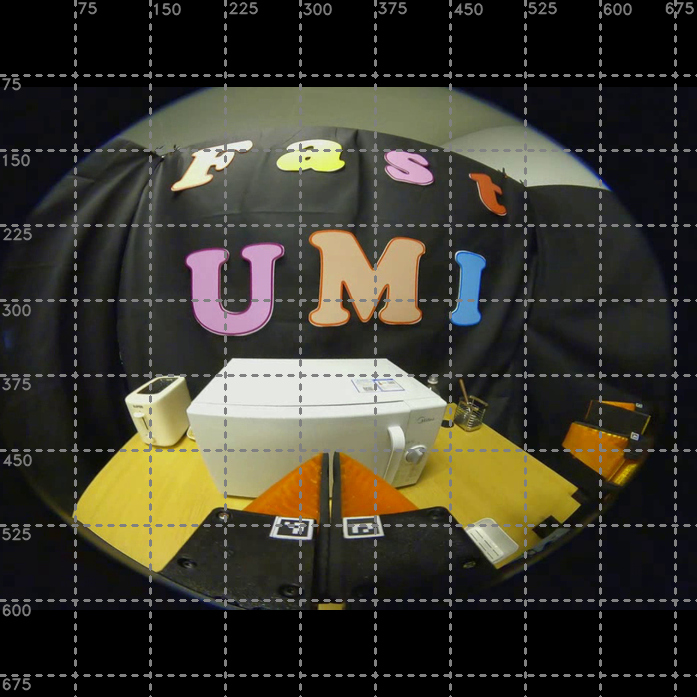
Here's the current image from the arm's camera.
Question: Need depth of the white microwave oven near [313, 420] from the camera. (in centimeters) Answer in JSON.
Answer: {"result_cm": 28.9}

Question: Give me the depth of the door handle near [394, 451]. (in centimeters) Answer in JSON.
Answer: {"result_cm": 30.7}

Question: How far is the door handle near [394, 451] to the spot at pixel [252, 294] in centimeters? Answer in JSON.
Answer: {"result_cm": 55.8}

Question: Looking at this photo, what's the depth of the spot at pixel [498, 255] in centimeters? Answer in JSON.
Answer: {"result_cm": 71.8}

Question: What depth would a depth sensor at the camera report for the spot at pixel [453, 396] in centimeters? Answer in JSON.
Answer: {"result_cm": 79.9}

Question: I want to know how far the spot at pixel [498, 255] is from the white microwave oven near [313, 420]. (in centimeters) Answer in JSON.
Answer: {"result_cm": 94.3}

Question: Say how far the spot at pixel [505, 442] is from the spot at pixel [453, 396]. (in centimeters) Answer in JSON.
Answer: {"result_cm": 31.1}

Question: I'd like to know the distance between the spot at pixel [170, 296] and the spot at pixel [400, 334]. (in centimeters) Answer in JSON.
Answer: {"result_cm": 72.9}

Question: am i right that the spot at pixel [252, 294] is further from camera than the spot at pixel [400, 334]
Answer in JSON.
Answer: {"result": false}

